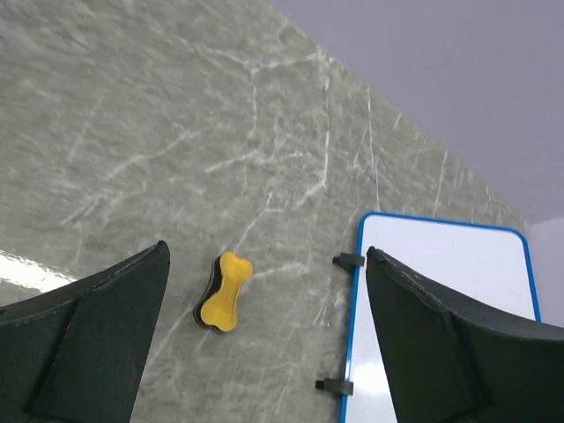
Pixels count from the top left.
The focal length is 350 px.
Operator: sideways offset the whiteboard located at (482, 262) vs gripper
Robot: 245 millimetres right
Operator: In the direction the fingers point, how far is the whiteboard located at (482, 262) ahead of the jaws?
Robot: 137 millimetres
